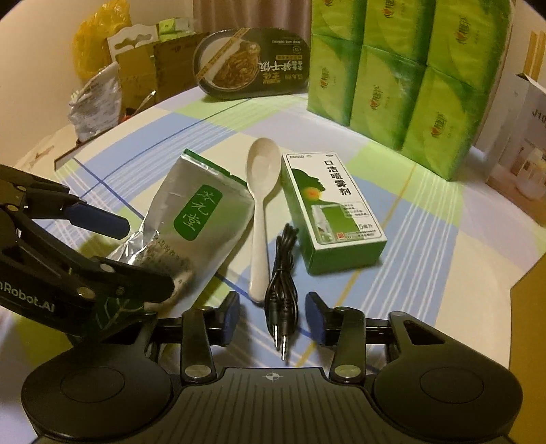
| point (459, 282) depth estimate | 17.9 centimeters. |
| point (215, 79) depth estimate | 36.0 centimeters. |
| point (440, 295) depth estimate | 17.2 centimeters. |
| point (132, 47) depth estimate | 90.4 centimeters. |
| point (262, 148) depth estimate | 23.8 centimeters. |
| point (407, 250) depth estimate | 20.1 centimeters. |
